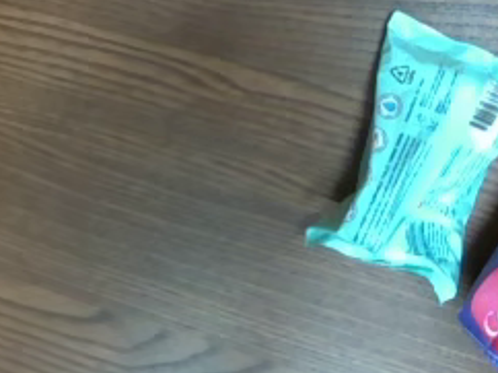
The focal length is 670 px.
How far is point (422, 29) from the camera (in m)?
0.35
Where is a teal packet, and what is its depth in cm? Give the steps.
Pixel: (459, 99)
Edge pixels: (376, 263), (475, 45)
Size in the image = sqrt((475 - 376)**2 + (263 - 45)**2) = 239 px
Real size ~ 12.1 cm
Distance = focal length * real size / size in the image = 670 * 12.1 / 239 = 33.9 cm
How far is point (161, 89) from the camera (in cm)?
38.0
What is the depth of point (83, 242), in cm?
39.9
